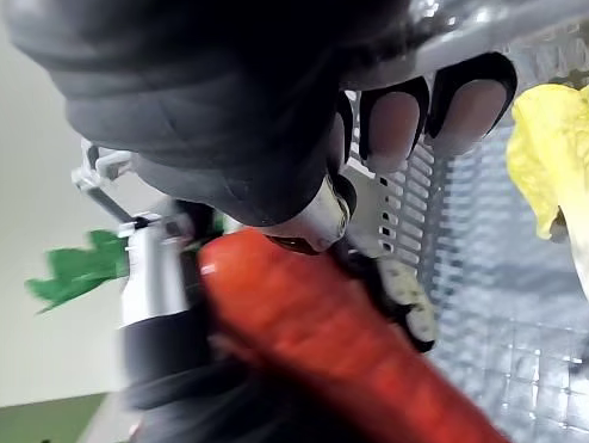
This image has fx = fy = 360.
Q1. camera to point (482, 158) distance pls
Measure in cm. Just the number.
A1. 39.1

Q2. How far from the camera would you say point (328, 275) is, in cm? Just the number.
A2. 14.5

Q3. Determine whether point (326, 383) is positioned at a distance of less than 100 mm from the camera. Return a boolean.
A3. False

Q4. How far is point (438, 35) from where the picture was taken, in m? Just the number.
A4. 0.058

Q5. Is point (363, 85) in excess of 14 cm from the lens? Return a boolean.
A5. False

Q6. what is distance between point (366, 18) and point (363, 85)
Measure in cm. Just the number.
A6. 1.5

